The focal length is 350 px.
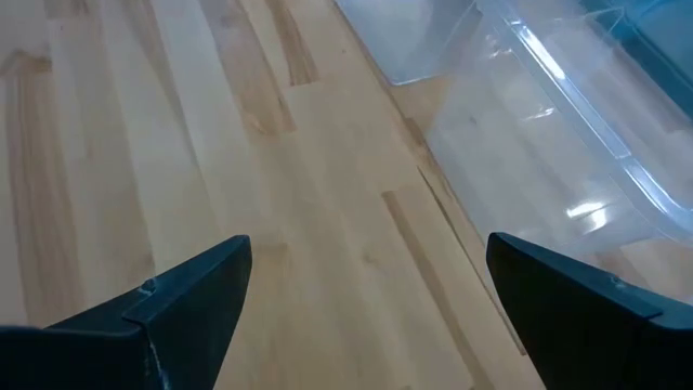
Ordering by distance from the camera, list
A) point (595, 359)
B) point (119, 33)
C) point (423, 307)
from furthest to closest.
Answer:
point (119, 33), point (423, 307), point (595, 359)

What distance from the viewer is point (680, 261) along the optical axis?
1.037 feet

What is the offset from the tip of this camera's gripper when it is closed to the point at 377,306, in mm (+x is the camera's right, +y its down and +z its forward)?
(13, 63, 145)

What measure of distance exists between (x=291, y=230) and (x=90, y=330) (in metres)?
0.212

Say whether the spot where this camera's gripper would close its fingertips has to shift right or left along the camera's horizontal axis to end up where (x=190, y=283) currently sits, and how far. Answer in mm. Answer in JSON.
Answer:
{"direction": "left", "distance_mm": 43}

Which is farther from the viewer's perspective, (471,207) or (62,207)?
(471,207)

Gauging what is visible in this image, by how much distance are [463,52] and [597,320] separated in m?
0.384

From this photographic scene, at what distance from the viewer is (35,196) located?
0.808ft

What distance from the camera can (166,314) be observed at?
0.212ft

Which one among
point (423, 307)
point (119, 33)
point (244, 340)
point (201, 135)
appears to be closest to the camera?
point (244, 340)

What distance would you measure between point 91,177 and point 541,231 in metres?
0.366

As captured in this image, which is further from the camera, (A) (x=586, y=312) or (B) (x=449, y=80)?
(B) (x=449, y=80)

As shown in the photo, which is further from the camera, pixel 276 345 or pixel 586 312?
pixel 276 345

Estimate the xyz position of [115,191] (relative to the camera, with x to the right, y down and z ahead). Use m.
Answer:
(-0.169, -0.002, 0.258)

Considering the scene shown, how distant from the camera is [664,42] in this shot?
0.429m

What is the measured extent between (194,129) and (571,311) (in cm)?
28.9

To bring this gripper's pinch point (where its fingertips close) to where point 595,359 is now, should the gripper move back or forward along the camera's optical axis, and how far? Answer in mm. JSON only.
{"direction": "back", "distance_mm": 41}

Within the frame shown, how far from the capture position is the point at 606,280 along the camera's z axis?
7.4 cm

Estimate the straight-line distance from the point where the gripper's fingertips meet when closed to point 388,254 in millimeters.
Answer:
167

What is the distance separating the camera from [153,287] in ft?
0.236

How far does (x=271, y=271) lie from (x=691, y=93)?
51.6 cm

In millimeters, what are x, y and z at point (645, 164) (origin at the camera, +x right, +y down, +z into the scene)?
(318, -31, 367)

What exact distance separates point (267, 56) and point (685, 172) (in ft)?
1.479

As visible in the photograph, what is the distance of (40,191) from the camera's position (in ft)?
0.815

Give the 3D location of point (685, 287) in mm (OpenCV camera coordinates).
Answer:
(299, 83, 306)

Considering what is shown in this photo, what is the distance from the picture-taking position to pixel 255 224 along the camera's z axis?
26.4 centimetres

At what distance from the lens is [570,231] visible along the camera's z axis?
1.023 feet
